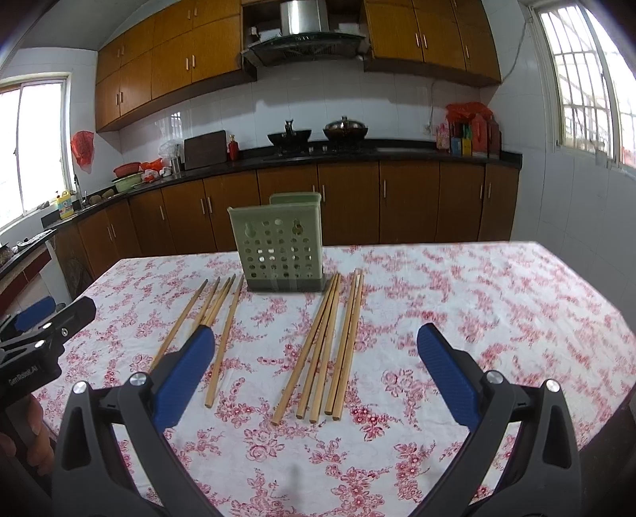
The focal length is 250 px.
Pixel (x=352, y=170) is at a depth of 56 in.
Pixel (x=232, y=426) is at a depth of 7 in.
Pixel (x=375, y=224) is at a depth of 62 in.
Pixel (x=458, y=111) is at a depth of 59 in.
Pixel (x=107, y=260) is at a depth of 51 in.
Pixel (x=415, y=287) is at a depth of 15 in.
